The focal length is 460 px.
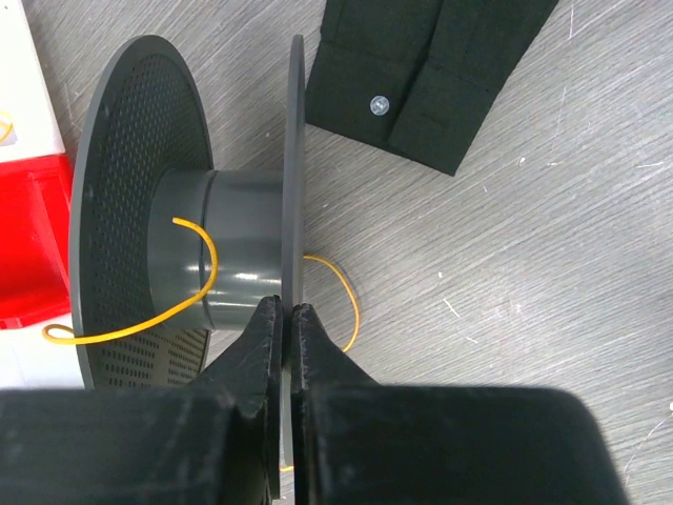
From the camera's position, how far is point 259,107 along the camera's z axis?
31.5 cm

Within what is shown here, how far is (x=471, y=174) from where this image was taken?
29.3cm

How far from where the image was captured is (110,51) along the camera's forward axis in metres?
0.331

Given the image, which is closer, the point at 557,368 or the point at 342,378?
the point at 342,378

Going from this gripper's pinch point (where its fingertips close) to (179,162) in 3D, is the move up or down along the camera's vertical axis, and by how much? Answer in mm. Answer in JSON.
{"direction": "up", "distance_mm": 65}

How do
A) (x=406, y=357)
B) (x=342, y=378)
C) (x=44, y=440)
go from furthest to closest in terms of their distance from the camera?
(x=406, y=357)
(x=342, y=378)
(x=44, y=440)

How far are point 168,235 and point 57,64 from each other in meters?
0.252

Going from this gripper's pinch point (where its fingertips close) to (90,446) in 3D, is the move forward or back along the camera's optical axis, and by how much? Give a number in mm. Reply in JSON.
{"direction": "back", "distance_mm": 118}

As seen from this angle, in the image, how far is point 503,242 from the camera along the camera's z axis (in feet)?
0.981

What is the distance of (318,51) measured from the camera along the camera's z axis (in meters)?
0.292

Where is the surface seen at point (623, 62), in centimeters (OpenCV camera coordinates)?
(15.5, -10.3, 26.0)

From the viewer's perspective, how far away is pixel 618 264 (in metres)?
0.286

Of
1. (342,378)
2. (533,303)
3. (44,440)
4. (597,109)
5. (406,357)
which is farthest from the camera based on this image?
(406,357)

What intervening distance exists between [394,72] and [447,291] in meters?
0.147

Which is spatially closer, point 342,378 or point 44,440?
point 44,440

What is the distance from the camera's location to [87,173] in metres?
0.153

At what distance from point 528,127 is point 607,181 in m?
0.054

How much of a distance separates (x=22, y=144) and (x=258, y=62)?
0.604 feet

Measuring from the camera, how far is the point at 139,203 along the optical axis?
0.190 meters

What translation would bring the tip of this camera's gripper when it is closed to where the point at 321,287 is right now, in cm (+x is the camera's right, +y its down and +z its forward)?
(0.4, 0.6, 19.0)

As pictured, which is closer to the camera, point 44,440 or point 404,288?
point 44,440

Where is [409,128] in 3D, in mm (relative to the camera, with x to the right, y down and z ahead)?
(44, -75, 282)

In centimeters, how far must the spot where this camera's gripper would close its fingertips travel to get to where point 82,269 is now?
7.6

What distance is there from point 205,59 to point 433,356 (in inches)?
10.46

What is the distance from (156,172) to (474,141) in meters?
0.190

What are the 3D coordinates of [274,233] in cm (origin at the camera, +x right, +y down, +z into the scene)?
(-2.8, -0.9, 20.3)

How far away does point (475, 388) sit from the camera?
3.6 centimetres
